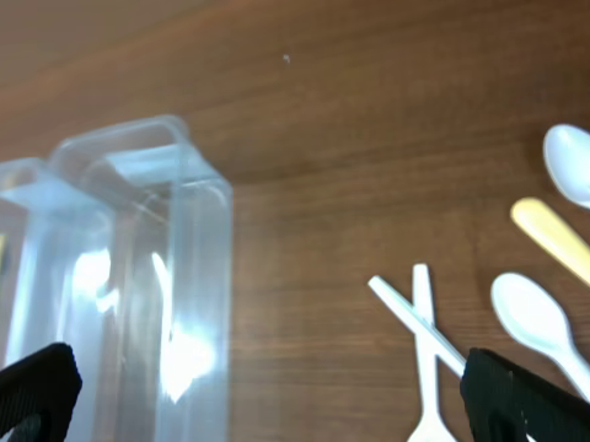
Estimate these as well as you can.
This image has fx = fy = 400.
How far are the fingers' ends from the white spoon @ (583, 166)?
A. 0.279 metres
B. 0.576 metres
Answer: A
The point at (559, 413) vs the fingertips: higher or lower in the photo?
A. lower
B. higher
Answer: A
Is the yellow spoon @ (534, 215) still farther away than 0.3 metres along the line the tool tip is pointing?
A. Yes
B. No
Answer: B
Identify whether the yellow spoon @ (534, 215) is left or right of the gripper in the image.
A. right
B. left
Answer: A
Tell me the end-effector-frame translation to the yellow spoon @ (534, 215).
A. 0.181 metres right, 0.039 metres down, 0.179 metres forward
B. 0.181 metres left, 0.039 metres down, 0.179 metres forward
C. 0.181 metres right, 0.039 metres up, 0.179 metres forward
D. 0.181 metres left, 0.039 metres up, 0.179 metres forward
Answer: A
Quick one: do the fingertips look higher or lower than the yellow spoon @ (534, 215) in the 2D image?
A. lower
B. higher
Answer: A
